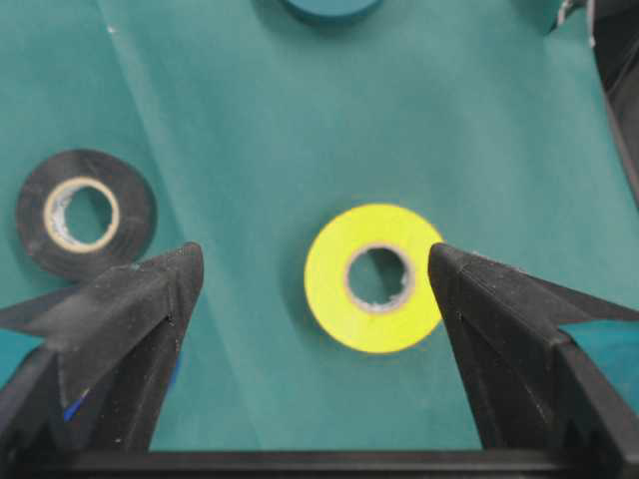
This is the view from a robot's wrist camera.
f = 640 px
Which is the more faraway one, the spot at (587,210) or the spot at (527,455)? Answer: spot at (587,210)
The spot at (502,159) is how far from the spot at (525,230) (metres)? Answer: 0.040
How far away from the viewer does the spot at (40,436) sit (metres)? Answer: 0.088
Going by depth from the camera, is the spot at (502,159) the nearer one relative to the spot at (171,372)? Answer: nope
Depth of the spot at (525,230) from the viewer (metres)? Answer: 0.343
